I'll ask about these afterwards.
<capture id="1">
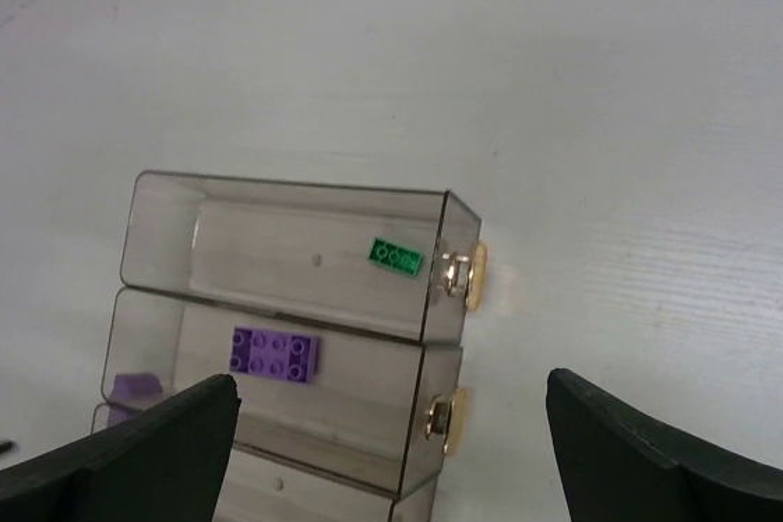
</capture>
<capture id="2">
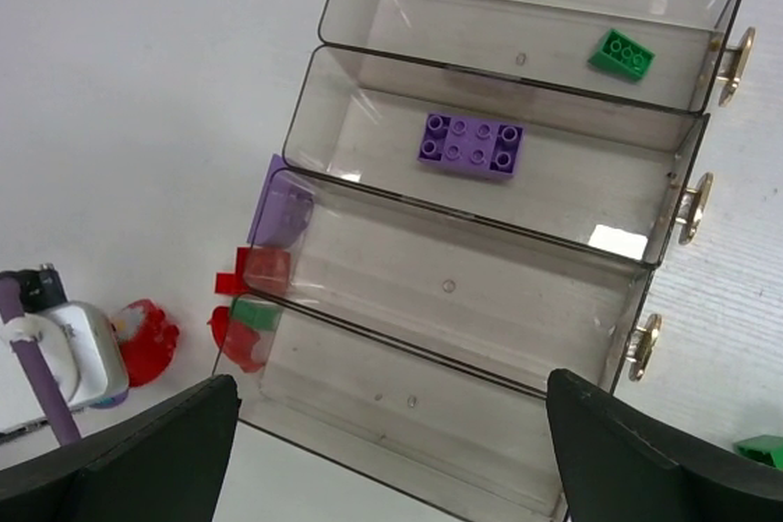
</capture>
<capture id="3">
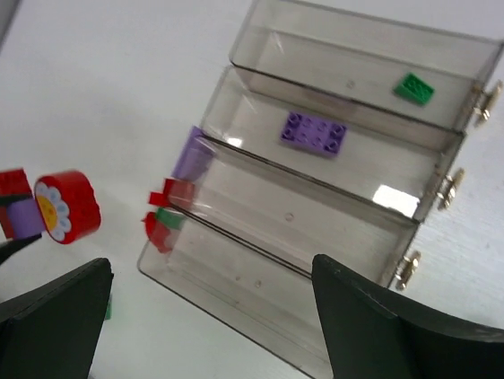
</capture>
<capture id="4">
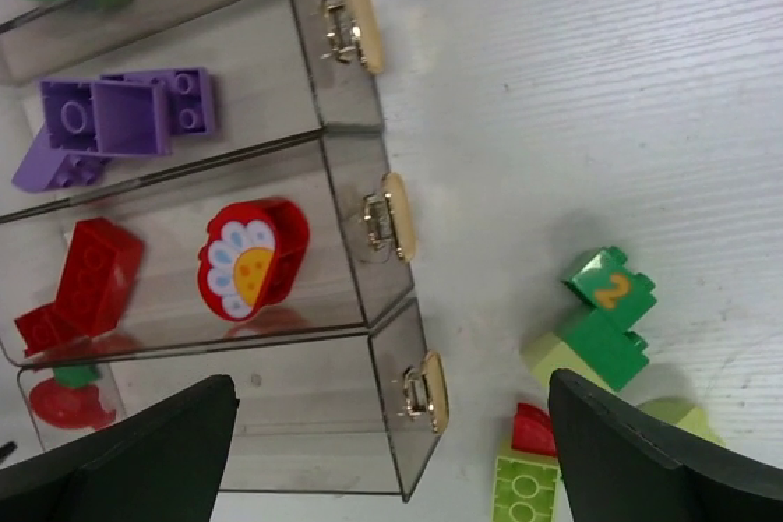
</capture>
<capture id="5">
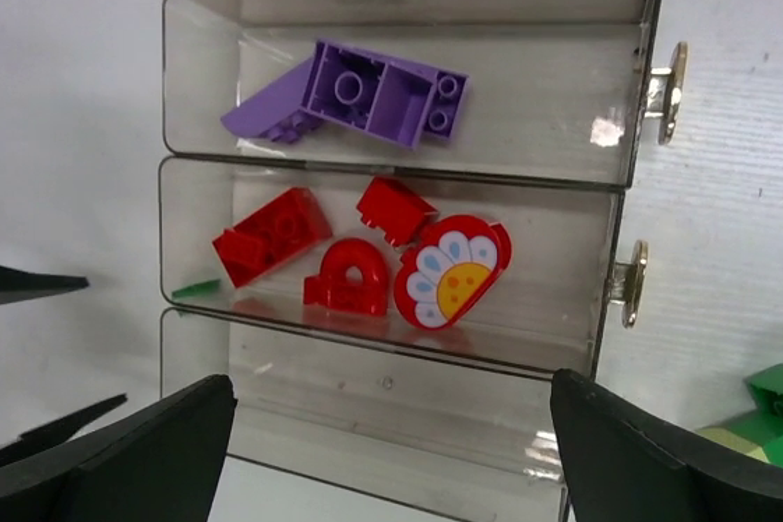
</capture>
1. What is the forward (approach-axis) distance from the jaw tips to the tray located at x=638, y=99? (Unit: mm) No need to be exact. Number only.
124
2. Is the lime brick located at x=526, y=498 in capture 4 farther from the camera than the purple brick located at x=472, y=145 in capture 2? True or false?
False.
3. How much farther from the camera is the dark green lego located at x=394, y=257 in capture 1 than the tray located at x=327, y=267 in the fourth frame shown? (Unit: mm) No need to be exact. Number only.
46
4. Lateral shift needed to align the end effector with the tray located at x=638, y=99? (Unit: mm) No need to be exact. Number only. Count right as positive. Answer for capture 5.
+97
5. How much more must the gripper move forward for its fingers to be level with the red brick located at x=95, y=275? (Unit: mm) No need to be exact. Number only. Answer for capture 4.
141
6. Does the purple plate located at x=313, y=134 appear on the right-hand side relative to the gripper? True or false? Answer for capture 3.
True.
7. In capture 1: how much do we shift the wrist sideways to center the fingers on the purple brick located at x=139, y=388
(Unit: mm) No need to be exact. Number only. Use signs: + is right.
-189
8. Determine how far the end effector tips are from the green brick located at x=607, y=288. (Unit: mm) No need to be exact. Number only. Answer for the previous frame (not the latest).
119
